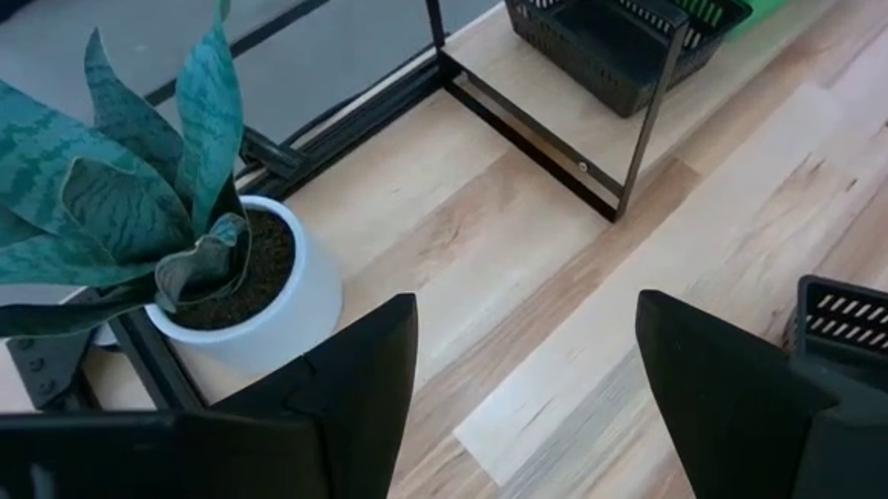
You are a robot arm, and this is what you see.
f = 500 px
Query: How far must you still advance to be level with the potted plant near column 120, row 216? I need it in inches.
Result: 3.8 inches.
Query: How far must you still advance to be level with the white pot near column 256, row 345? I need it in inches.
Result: 6.0 inches.
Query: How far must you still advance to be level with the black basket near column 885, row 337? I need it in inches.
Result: 6.6 inches.
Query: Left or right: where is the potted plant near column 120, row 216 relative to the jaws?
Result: Left.
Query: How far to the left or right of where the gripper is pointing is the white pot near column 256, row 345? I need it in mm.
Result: 143 millimetres left.
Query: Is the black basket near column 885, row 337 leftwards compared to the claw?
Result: No.
